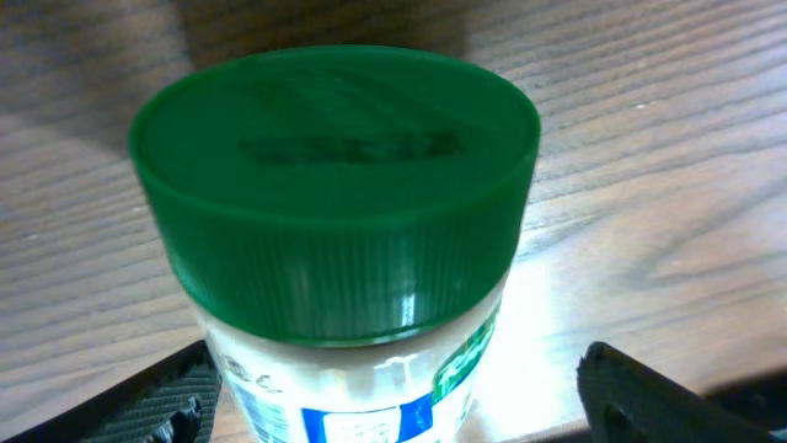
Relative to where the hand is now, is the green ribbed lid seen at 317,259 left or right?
left

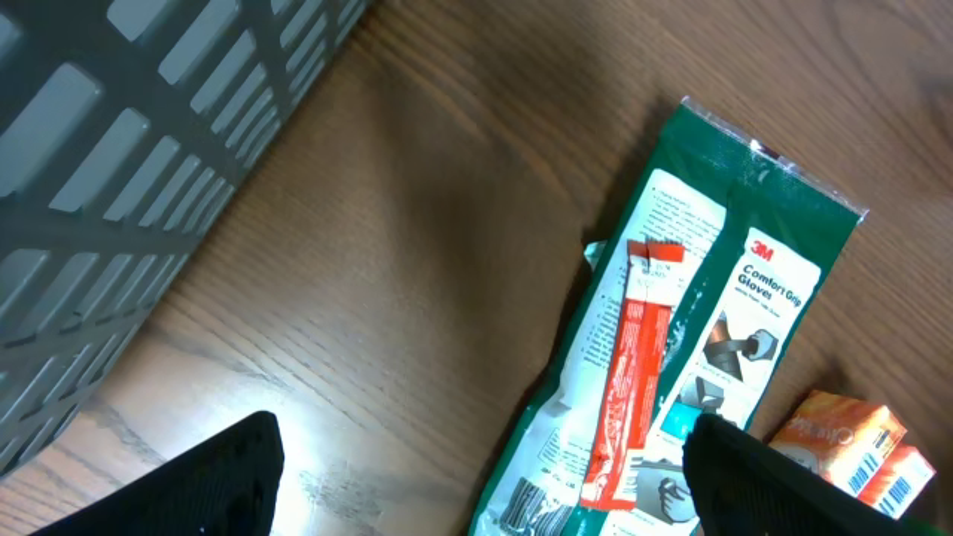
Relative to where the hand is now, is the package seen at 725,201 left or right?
right

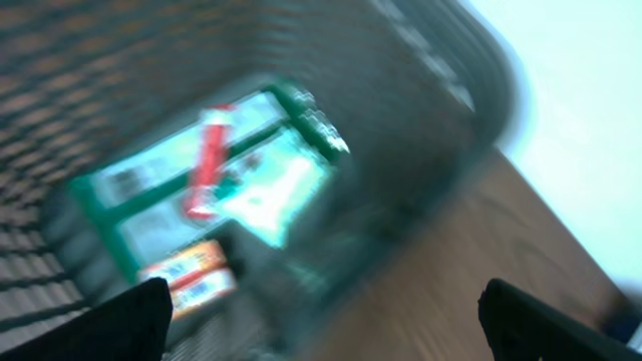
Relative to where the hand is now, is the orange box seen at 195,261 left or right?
left

